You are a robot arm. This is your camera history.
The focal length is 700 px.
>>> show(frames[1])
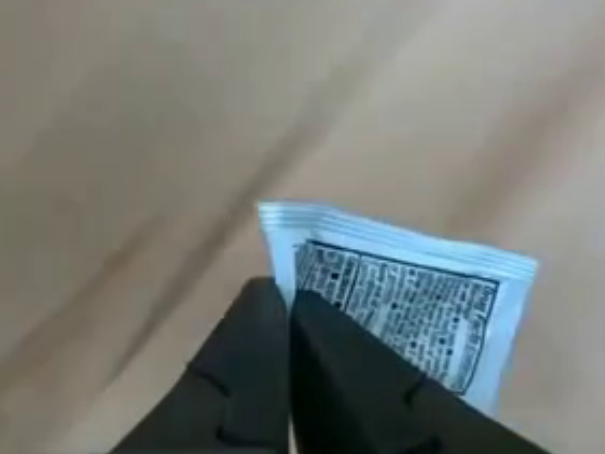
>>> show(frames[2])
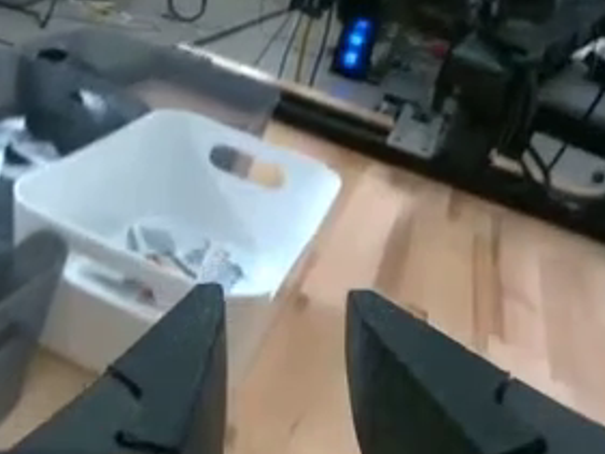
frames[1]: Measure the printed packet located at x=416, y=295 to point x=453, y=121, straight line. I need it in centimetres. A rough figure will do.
Around 4 centimetres.
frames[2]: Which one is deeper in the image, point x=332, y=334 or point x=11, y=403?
Point x=332, y=334.
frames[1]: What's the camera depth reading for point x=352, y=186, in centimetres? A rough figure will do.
Roughly 14 centimetres.
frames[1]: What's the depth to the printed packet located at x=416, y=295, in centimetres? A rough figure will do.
It's about 12 centimetres away.
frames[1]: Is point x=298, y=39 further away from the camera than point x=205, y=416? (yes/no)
Yes
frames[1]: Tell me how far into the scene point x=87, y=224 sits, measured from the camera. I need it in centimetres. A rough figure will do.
Looks like 14 centimetres.
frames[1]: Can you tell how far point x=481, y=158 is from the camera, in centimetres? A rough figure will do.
Estimated at 15 centimetres.
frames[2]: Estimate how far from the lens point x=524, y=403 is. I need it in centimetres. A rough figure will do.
I'd estimate 7 centimetres.
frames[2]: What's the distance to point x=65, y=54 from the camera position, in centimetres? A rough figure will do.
Estimated at 49 centimetres.
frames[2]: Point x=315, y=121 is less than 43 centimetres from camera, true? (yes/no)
No
